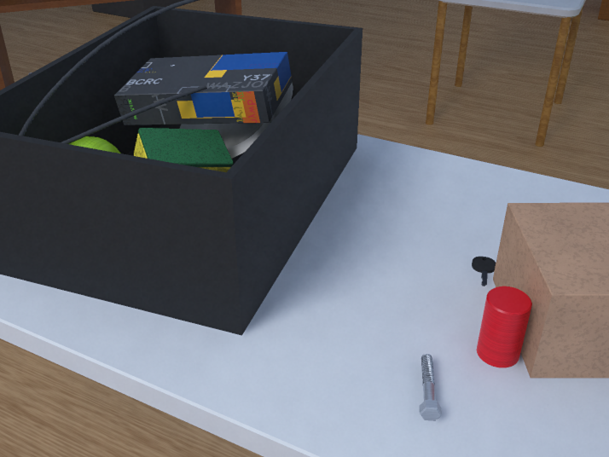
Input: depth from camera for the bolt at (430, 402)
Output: 21.9 inches
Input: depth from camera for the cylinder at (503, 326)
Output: 22.9 inches
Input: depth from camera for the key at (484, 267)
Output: 28.5 inches
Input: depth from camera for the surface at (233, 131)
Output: 32.7 inches
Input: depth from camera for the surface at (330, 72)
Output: 29.8 inches
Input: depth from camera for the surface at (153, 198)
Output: 23.1 inches
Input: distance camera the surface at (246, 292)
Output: 24.9 inches
